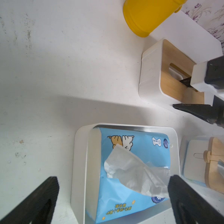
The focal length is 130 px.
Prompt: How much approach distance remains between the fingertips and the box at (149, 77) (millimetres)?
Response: about 199 millimetres

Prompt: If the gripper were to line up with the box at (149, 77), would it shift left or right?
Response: right

